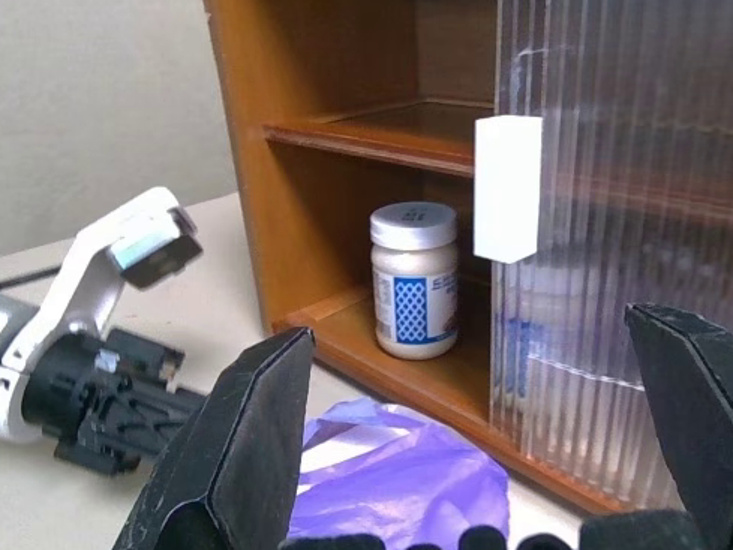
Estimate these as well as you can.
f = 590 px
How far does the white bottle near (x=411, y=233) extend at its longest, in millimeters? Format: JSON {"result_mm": 98}
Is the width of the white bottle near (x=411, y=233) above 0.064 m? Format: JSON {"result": false}
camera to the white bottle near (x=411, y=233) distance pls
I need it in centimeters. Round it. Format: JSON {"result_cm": 34}
